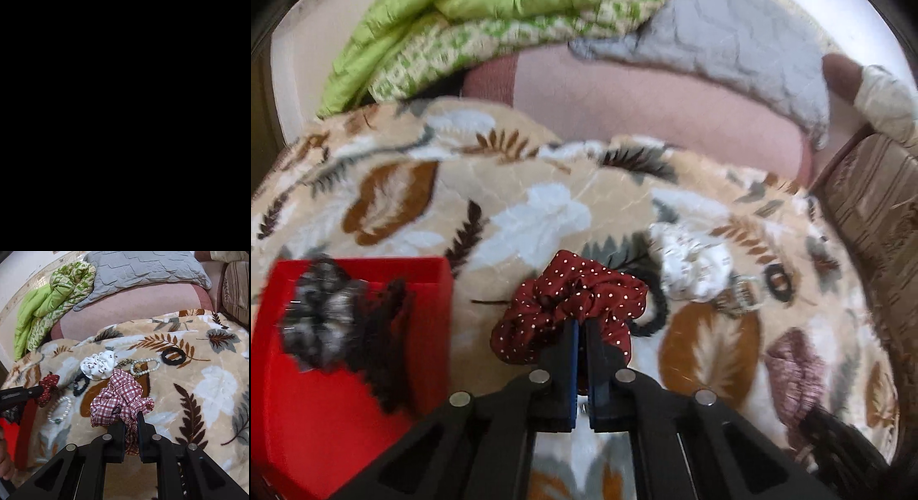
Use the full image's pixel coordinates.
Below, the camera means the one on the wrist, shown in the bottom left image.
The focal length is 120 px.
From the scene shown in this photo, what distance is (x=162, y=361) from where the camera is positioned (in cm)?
24.8

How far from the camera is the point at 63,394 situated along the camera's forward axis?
25.9cm

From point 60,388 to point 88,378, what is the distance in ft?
0.310

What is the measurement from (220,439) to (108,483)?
0.523 feet

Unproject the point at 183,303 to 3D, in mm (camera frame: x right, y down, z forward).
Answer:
(243, -312, 386)

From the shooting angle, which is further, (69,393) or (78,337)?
(78,337)

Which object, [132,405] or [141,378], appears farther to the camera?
[141,378]

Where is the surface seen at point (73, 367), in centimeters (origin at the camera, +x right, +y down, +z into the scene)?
(-15.3, -2.4, 32.7)

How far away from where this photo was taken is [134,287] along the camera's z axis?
388mm

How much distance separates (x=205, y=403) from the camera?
0.149 metres

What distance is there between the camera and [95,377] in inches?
9.80

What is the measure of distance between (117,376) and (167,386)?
0.106m

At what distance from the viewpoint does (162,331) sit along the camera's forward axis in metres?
0.343

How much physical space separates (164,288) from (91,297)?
1.004ft

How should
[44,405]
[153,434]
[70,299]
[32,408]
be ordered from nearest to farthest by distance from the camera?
1. [153,434]
2. [44,405]
3. [32,408]
4. [70,299]

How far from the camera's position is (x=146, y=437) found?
7.5 centimetres

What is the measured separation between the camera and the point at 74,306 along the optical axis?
0.420 m
